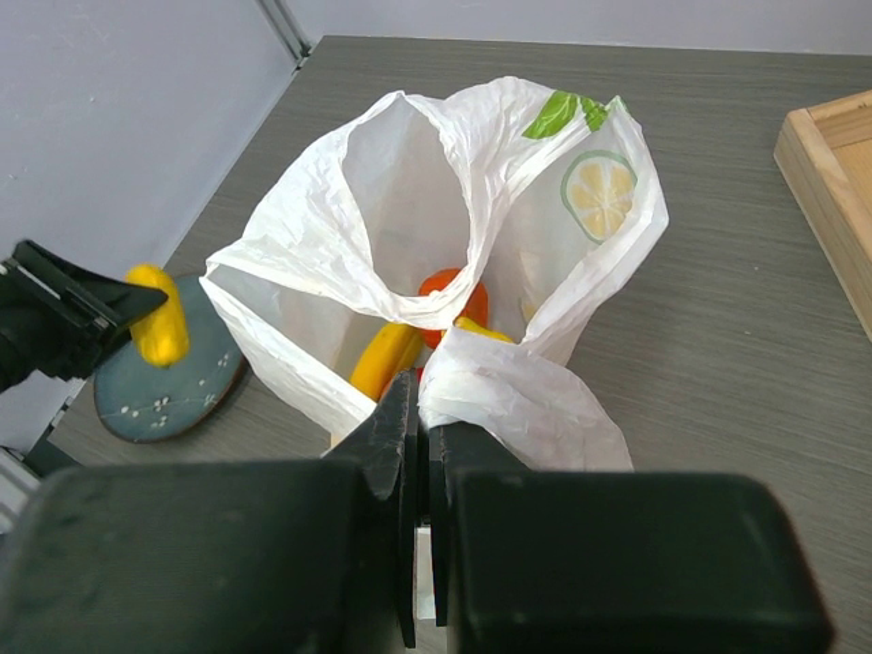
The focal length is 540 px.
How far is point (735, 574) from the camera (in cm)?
3.0
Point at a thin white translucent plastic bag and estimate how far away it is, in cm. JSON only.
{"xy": [409, 177], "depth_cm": 30.9}
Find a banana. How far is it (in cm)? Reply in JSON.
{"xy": [161, 327], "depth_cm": 49.1}
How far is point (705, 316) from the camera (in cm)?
46.1
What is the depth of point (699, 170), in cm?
52.4
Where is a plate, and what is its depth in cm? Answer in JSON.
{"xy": [170, 388], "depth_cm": 60.1}
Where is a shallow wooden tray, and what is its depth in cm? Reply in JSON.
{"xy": [834, 177], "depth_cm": 42.4}
